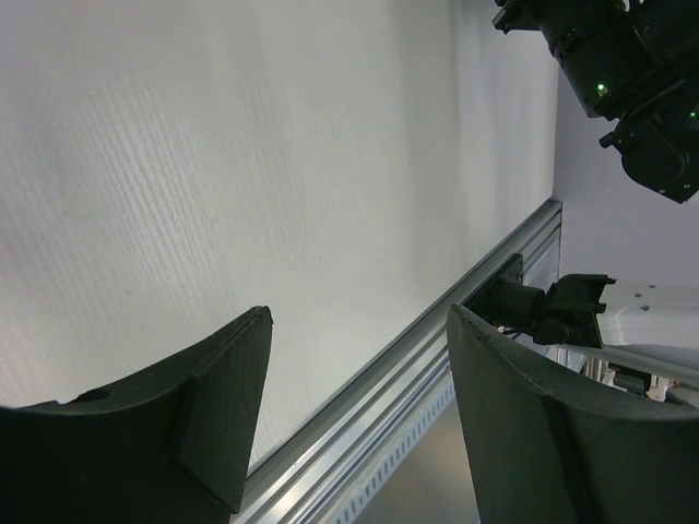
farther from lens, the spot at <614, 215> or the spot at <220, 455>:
spot at <614, 215>
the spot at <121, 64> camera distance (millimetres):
202
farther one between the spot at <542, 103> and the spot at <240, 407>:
spot at <542, 103>
